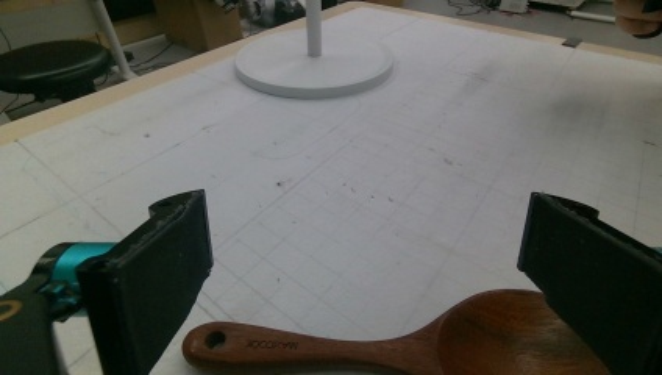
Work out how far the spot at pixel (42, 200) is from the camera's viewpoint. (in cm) 25.3 centimetres
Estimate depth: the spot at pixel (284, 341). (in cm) 16.7 centimetres
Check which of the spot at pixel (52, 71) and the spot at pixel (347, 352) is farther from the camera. The spot at pixel (52, 71)
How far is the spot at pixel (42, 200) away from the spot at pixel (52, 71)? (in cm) 94.6 centimetres
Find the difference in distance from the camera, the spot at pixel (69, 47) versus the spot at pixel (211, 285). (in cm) 87.1 centimetres
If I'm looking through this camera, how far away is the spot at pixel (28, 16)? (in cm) 168.9 centimetres
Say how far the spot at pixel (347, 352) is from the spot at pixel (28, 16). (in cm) 234.8 centimetres
